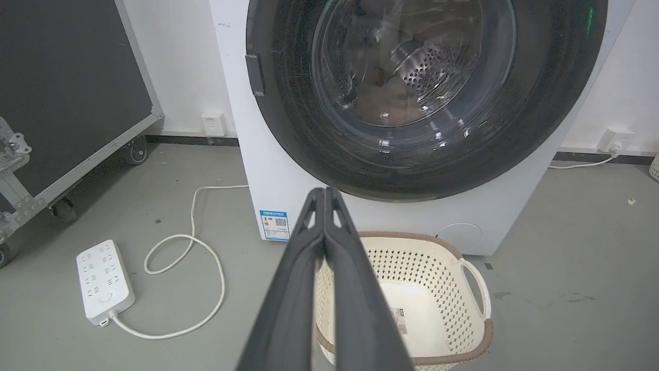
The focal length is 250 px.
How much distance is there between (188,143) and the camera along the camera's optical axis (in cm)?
120.6

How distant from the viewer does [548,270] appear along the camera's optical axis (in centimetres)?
64.2

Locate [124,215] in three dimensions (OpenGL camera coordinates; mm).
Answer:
(-689, -120, -823)

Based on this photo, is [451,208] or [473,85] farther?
[451,208]

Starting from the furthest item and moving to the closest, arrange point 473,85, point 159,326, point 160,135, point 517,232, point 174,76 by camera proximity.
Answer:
point 160,135 → point 174,76 → point 517,232 → point 159,326 → point 473,85

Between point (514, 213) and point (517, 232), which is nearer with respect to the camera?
point (514, 213)

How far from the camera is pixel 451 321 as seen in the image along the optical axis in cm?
49.9

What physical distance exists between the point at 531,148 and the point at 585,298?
0.48 m

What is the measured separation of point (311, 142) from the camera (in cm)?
46.1

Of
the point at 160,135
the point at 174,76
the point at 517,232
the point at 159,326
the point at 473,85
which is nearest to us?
the point at 473,85

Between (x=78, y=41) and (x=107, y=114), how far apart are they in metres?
0.23

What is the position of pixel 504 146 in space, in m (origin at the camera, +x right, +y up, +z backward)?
(0.287, 0.054, -0.406)

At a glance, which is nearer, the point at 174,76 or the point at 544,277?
the point at 544,277

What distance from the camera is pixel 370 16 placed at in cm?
39.1

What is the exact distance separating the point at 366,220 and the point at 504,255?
16.44 inches

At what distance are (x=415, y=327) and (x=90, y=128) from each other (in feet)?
3.62

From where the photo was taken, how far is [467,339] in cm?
43.0

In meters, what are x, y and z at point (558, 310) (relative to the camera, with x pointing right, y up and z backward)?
(0.531, -0.304, -0.558)

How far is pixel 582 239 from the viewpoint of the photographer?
71.7cm

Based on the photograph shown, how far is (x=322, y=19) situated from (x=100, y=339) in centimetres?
77.8

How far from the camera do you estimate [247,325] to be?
1.780ft

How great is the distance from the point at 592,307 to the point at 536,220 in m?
0.29

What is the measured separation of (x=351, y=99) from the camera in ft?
1.55
